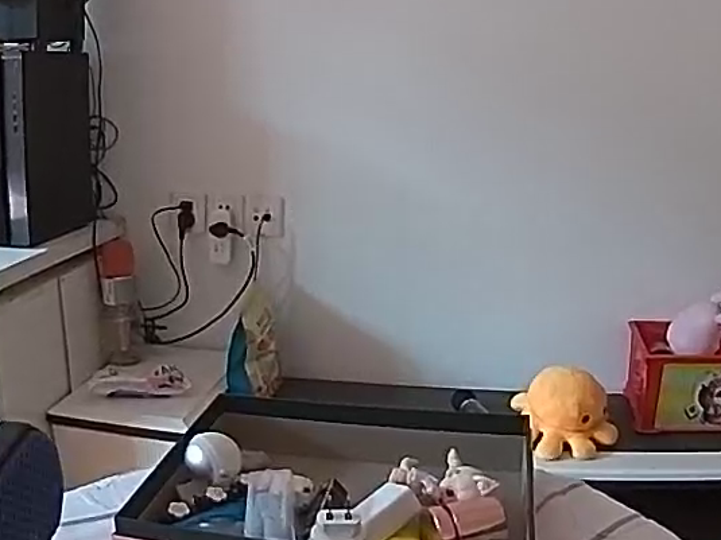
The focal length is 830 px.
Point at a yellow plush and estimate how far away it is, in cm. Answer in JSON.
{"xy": [562, 411], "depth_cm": 142.1}
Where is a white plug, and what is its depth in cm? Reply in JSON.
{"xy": [333, 528], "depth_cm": 52.0}
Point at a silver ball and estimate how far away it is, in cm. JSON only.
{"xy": [214, 455], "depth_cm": 59.9}
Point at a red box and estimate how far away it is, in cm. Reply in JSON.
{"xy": [713, 385], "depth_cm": 146.7}
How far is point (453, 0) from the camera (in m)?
1.645
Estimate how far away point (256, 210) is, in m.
1.741
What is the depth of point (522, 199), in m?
1.677
